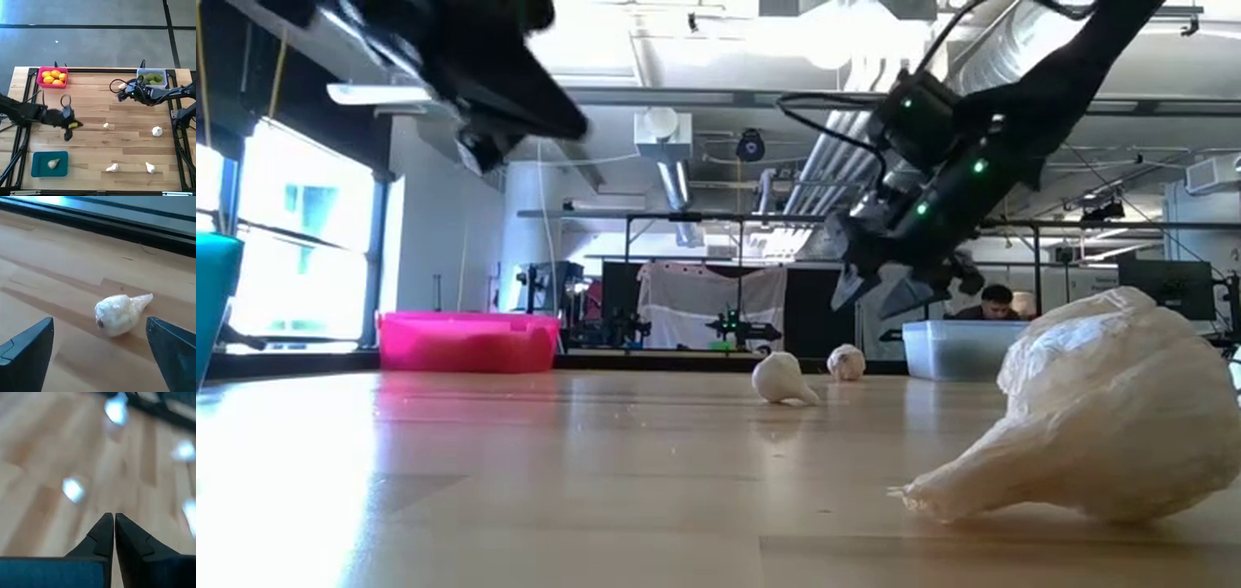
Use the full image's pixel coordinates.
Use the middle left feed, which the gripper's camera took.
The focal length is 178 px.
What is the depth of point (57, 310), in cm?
20.3
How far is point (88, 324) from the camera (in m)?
0.189
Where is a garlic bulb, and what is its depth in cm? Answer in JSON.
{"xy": [118, 314], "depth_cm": 15.4}
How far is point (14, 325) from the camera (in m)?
0.199
